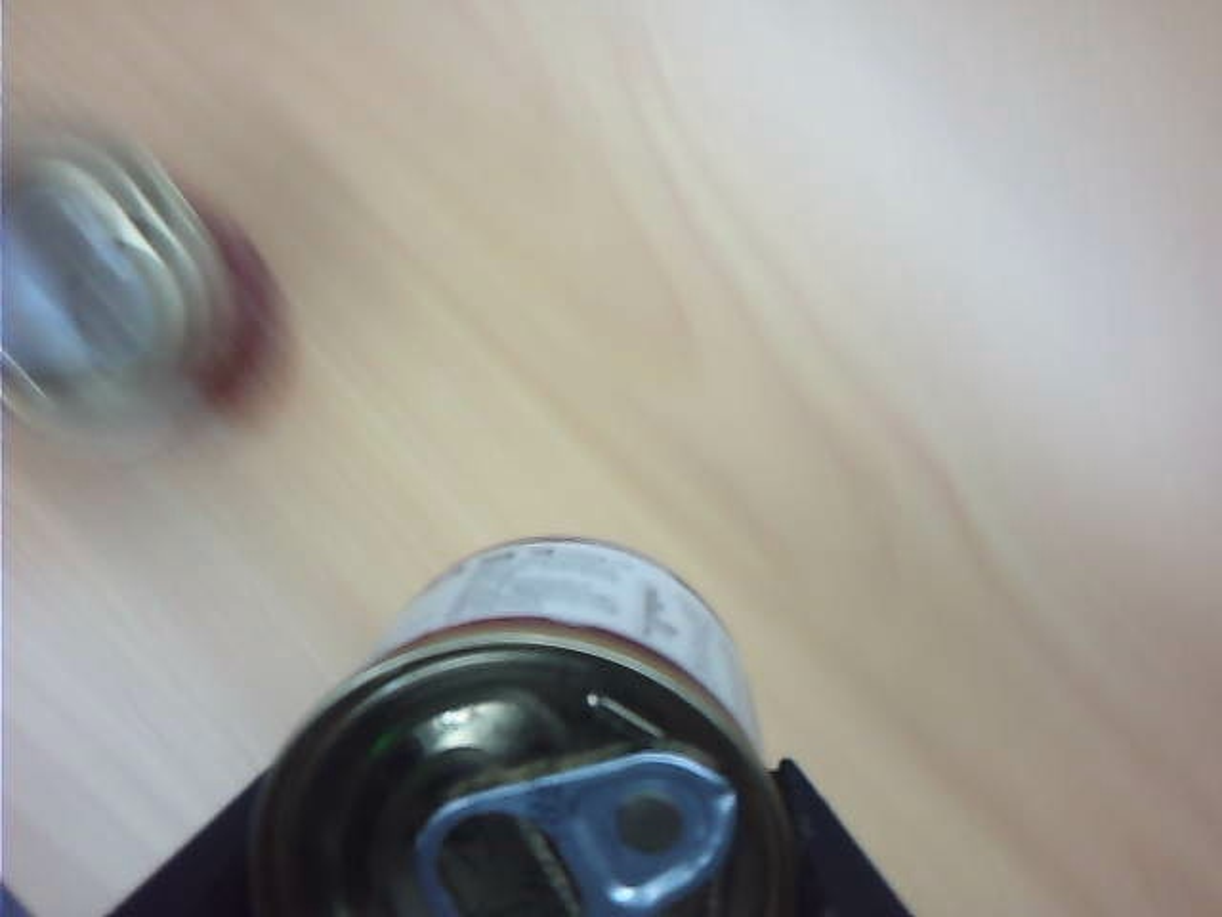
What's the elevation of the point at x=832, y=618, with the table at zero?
about 0.0 cm
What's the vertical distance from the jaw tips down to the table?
about 10.8 cm
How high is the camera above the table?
about 20.3 cm
